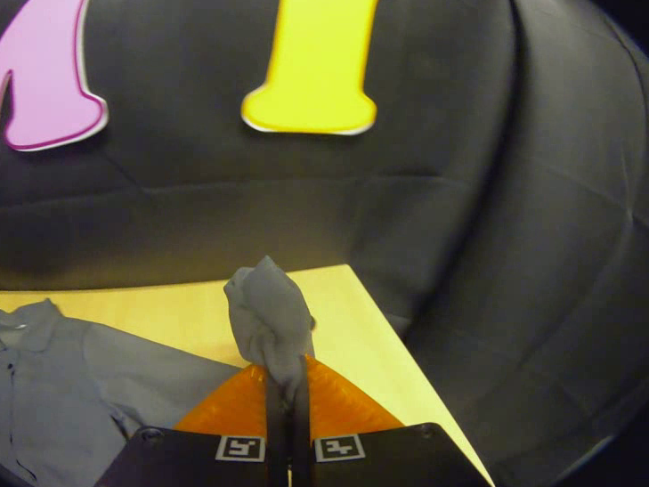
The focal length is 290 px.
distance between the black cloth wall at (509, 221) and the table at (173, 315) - 59.1 cm
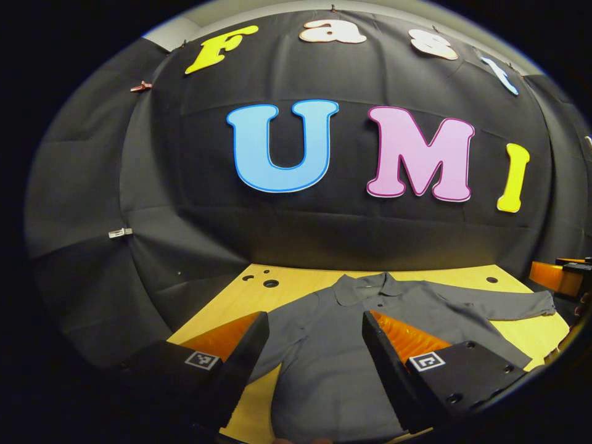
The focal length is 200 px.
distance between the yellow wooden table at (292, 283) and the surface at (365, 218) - 33.3 cm
